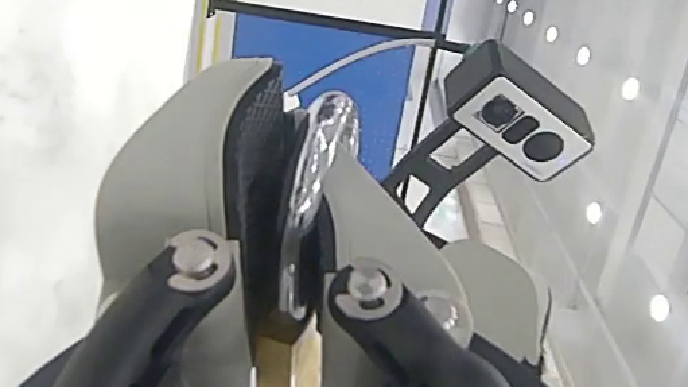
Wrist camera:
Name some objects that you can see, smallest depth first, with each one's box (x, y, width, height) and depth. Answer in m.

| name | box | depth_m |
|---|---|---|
| black gray camera | [443, 40, 151, 141] | 0.285 |
| blue partition panel | [232, 16, 181, 162] | 3.225 |

